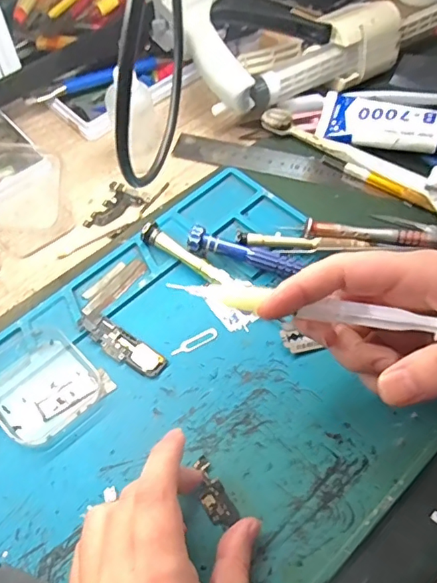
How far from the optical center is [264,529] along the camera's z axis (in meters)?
0.258

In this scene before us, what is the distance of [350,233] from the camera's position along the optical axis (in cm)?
36.1

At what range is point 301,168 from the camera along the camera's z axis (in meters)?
0.423

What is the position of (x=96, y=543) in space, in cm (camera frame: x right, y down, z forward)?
(-5.7, 11.8, 21.5)

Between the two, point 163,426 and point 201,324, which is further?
point 201,324

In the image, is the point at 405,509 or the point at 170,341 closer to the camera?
the point at 405,509

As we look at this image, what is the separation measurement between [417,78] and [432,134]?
0.344ft

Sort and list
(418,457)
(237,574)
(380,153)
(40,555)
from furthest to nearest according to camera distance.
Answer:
(380,153), (418,457), (40,555), (237,574)

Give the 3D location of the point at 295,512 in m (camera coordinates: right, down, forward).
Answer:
(0.043, 0.123, 0.264)

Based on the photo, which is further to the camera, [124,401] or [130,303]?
[130,303]

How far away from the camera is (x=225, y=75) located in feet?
1.344

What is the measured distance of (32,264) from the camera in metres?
0.369

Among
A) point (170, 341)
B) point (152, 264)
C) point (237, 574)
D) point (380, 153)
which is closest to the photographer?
point (237, 574)

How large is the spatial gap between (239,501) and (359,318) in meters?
0.120

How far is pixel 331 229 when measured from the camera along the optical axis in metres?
0.362

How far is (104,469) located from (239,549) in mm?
91

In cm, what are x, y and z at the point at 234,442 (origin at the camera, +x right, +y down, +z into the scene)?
(0.9, 9.0, 28.7)

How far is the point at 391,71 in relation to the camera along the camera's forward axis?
48.5 centimetres

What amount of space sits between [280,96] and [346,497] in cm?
32.6

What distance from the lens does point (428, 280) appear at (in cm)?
23.7

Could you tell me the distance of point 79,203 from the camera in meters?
0.404

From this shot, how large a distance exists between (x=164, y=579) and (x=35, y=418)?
0.144 m

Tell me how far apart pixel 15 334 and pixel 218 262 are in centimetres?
14.9
